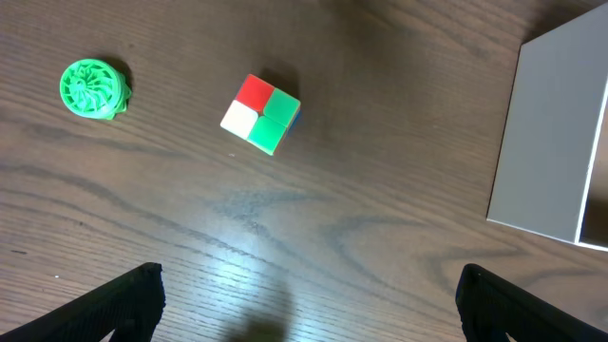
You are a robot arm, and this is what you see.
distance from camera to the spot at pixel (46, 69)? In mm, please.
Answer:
286 millimetres
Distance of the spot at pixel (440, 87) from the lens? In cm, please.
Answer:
31.4 centimetres
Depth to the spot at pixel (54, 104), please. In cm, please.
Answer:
28.7 centimetres
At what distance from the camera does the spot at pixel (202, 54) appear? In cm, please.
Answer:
29.6 centimetres
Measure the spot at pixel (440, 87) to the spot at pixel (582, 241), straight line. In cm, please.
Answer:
17.7 centimetres
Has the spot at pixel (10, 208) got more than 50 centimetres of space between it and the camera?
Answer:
no
